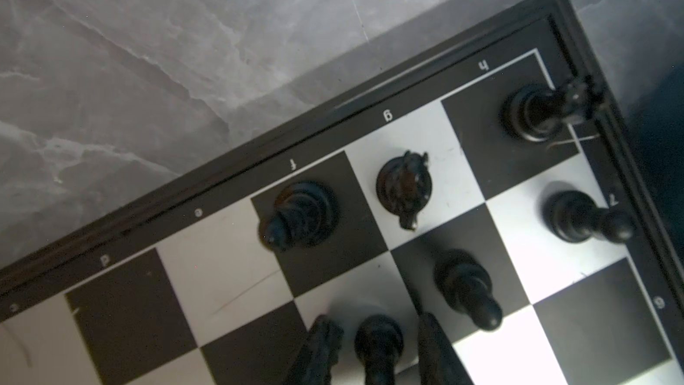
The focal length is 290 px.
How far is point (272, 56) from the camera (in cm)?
12.0
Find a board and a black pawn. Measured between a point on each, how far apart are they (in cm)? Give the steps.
Board: pixel (146, 326), depth ≈ 9.9 cm
Black pawn: pixel (462, 279), depth ≈ 9.0 cm
Offset in the image plane ≈ 10.6 cm
Depth offset = 9.9 - 9.0 = 0.9 cm
Straight-line distance = sqrt(offset in the image plane^2 + depth offset^2) = sqrt(10.6^2 + 0.9^2) = 10.6 cm
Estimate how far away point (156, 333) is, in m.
0.099
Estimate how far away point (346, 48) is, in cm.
11.9
